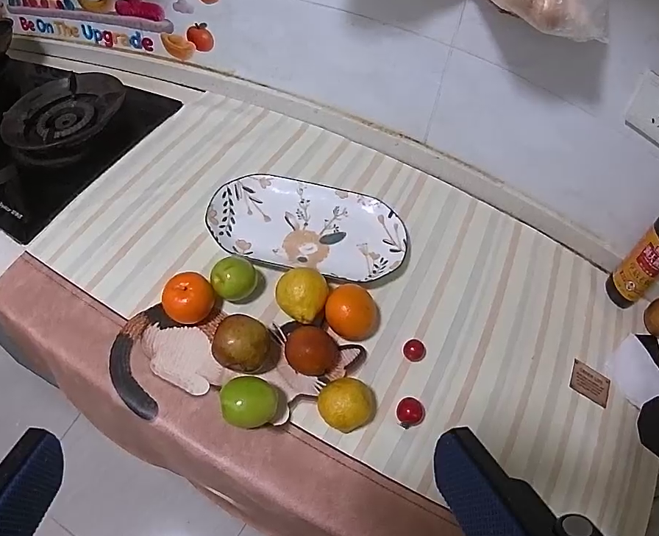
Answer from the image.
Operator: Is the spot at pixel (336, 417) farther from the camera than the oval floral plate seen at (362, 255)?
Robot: no
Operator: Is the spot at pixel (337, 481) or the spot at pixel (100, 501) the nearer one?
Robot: The spot at pixel (337, 481) is closer.
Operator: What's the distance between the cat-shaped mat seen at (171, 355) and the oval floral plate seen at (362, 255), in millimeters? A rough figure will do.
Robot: Roughly 283 mm in a straight line.
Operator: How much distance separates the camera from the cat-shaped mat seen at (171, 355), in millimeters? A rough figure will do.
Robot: About 501 mm.
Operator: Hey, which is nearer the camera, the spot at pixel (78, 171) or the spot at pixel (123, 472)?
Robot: Should be the spot at pixel (78, 171).
